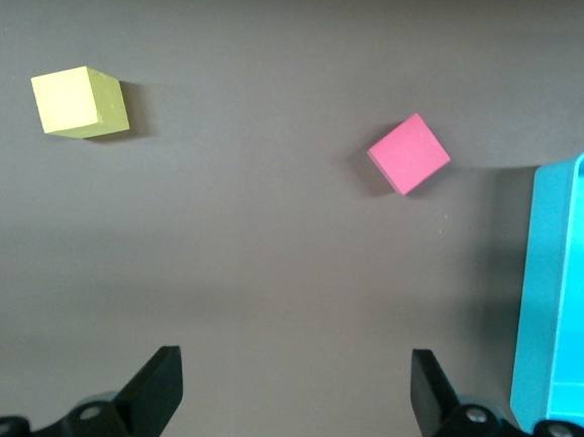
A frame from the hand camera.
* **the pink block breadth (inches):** 2.5
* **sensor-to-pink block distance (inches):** 15.7
